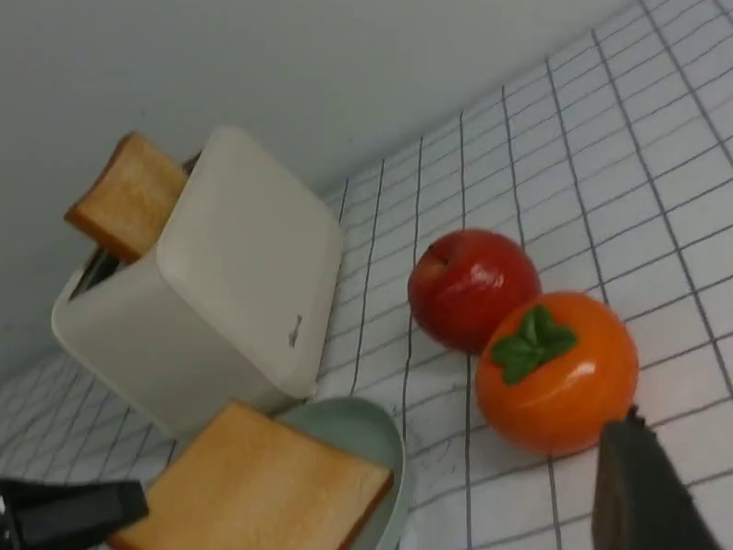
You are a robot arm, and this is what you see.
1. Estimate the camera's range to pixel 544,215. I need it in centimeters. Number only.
59.1
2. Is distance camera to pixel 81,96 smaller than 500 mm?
no
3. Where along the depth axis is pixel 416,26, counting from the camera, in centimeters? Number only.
80.6
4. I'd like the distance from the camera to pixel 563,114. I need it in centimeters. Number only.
68.0
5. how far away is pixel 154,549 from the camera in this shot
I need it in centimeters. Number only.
46.8
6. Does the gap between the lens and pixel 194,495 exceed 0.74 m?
no
